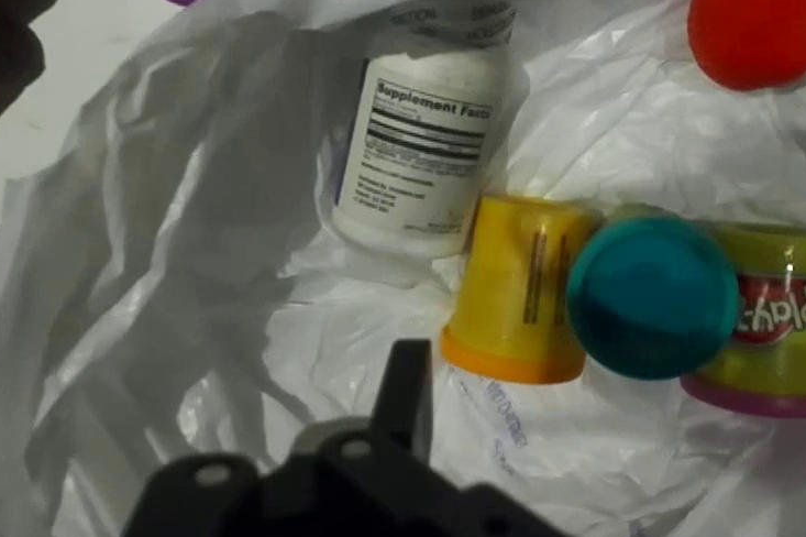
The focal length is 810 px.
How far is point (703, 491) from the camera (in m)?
0.30
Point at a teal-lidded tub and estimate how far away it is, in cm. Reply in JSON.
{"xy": [652, 296], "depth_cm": 24.3}
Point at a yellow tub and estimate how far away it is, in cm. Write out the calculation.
Pixel: (525, 281)
Edges: (509, 382), (529, 198)
Size in pixels = sqrt((529 - 509)**2 + (382 - 198)**2) = 185 px
Real size ~ 5.9 cm
Distance = focal length * real size / size in pixels = 810 * 5.9 / 185 = 25.8 cm
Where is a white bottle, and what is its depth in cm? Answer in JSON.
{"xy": [418, 153], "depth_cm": 24.5}
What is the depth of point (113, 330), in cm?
22.4
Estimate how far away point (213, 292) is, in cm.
29.3
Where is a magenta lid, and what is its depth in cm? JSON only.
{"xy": [762, 398], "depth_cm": 25.3}
